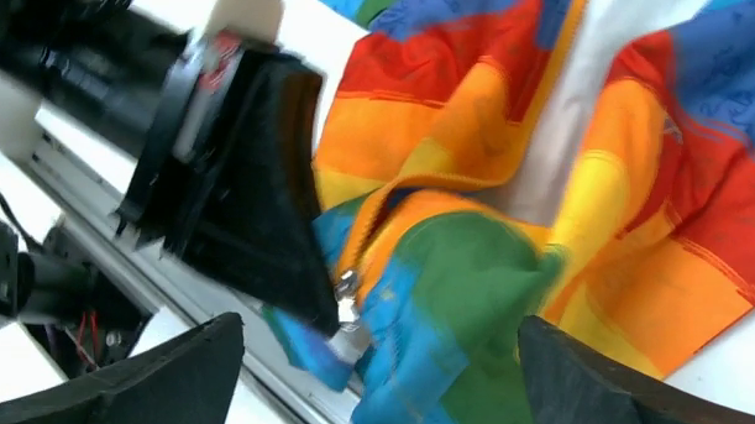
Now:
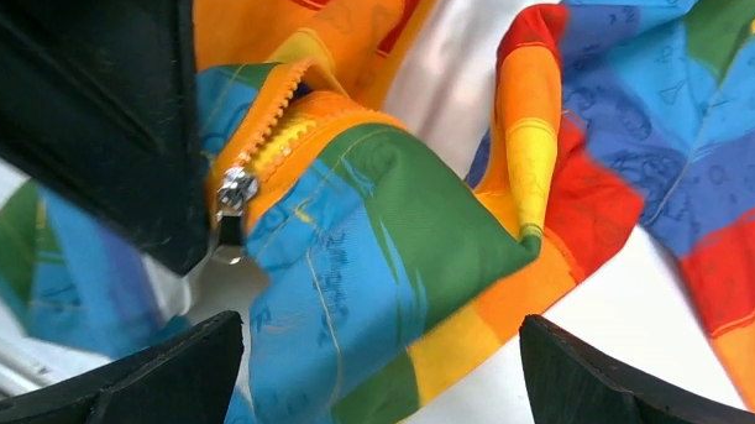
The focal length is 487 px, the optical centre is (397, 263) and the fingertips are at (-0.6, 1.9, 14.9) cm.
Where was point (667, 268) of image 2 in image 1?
out of view
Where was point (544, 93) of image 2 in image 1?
[612, 123]
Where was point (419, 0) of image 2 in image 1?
[539, 72]
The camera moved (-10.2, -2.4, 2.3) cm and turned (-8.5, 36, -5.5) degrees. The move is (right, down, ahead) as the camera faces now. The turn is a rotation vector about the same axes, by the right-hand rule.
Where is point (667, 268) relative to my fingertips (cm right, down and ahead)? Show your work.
In image 1: out of view, so can't triangulate
Estimated depth: about 30.1 cm
Right of the camera: about 16.9 cm
Down from the camera: about 0.3 cm
Offset = (right, down, depth) - fingertips = (16.9, 0.3, 30.1) - (-0.6, 1.9, 14.9) = (17.5, -1.6, 15.2) cm
Between the fingers? no
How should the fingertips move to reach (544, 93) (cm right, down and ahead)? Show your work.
In image 1: (612, 123)
Lens distortion: small
Corrected for the turn = (612, 123) rotated by (8.5, -36, 5.5) degrees = (310, 59)
Parallax in x = 310 - 544 = -234 px
Pixels from centre = 310 - 397 = -87 px
Depth = (focal length * move right - pixels from centre * move ahead) / parallax = (487 * (-10.2) - (-87) * 2.3) / (-234) = (-4967.4 - (-200.1)) / (-234) = -4767.3 / (-234) = 20.4 cm
Right of the camera = (x - centre x) * depth / focal length = (544 - 397) * 20.4 / 487 = 6.2 cm
Down from the camera = (y - centre y) * depth / focal length = (93 - 263) * 20.4 / 487 = -7.1 cm
Offset = (right, down, depth) - fingertips = (6.2, -7.1, 20.4) - (-0.6, 1.9, 14.9) = (6.8, -9.0, 5.5) cm
Between the fingers? no
